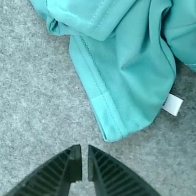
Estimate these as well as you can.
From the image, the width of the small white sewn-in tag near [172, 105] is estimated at 1.2 cm.
